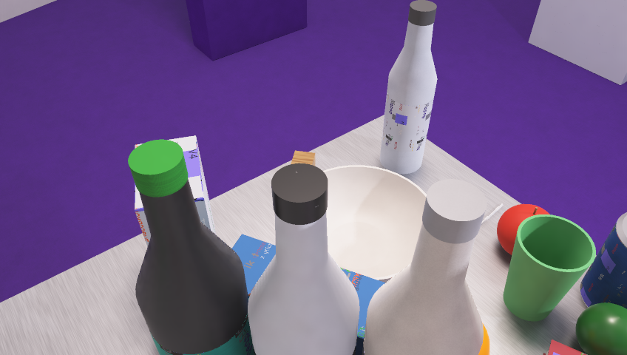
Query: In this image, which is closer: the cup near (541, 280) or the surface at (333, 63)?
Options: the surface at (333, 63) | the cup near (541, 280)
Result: the cup near (541, 280)
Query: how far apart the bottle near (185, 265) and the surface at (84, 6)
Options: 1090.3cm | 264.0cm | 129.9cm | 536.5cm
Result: 264.0cm
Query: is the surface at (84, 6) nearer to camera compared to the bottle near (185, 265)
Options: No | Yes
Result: No
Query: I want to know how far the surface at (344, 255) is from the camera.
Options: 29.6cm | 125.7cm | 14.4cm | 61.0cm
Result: 61.0cm
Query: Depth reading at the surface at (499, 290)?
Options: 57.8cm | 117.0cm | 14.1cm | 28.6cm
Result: 57.8cm
